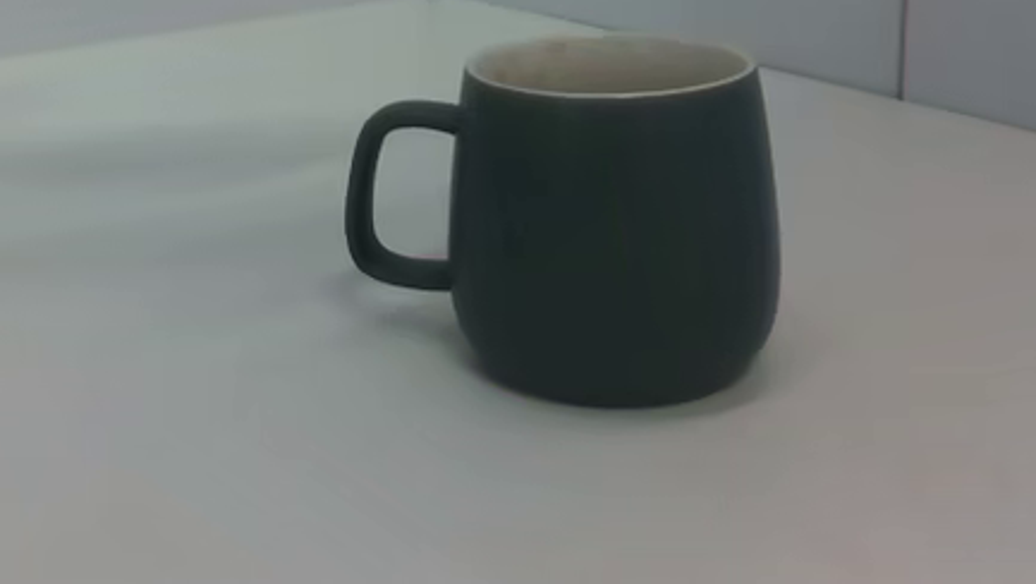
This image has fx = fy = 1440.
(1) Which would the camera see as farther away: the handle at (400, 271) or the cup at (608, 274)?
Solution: the handle
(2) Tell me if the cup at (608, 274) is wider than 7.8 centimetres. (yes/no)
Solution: yes
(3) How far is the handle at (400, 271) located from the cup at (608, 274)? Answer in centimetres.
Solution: about 8.1 centimetres
